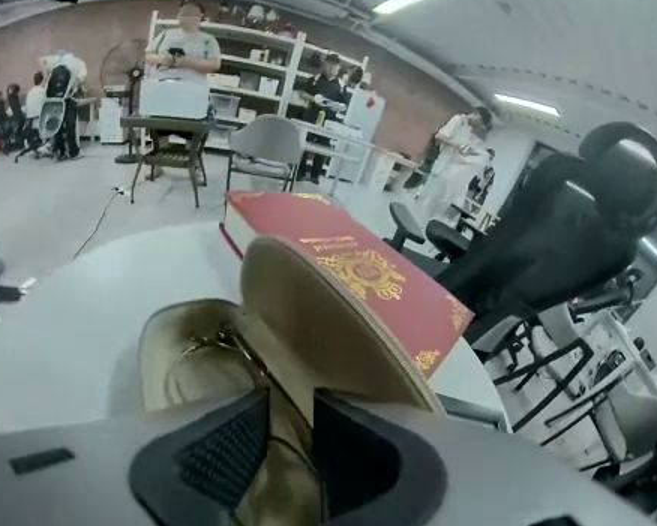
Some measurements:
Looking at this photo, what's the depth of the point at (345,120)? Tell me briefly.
Measured from the camera, the point at (345,120) is 3.371m away.
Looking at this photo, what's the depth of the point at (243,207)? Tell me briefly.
Measured from the camera, the point at (243,207) is 0.240m away.
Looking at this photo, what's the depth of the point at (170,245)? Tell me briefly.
Measured from the camera, the point at (170,245) is 0.220m away.
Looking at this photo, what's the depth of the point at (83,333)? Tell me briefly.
Measured from the camera, the point at (83,333) is 0.108m away.
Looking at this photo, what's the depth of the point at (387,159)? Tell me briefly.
Measured from the camera, the point at (387,159) is 4.127m away.
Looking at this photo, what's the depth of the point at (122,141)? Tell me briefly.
Measured from the camera, the point at (122,141) is 2.406m away.
